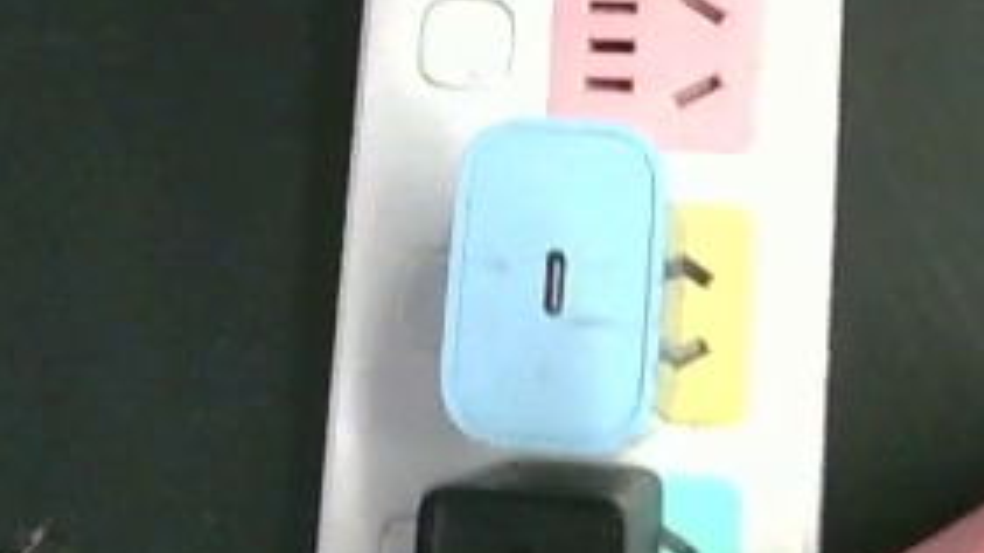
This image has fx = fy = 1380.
Q1. What depth would a depth sensor at the camera report for the pink plug block at pixel 660,22? Roughly is fine. Tell me briefly.
A1. 22 cm or so.

Q2. To grasp the blue plug, what opening width is needed? Roughly is fine. Tell me briefly.
A2. Just about 3 cm.

Q3. Longest visible extent of the blue plug? Roughly is fine. Tell me briefly.
A3. Roughly 4 cm.

